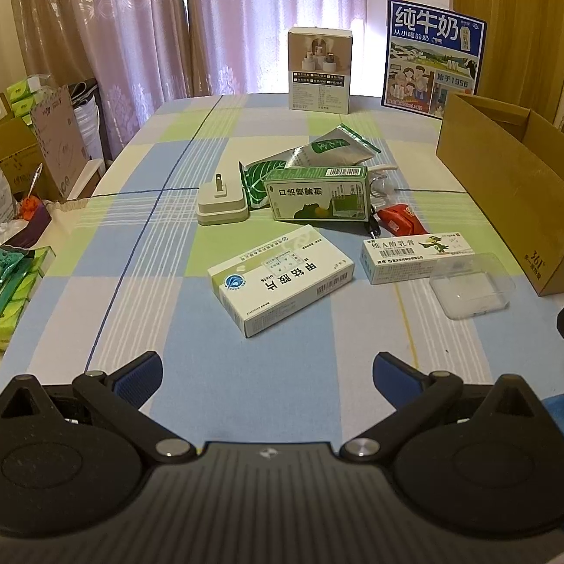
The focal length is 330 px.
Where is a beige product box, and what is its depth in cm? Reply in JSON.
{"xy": [273, 280], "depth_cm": 28.1}
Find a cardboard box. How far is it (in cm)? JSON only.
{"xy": [542, 230], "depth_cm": 26.2}
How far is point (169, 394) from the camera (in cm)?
23.8
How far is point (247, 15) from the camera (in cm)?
113.4
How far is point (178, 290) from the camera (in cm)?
31.2
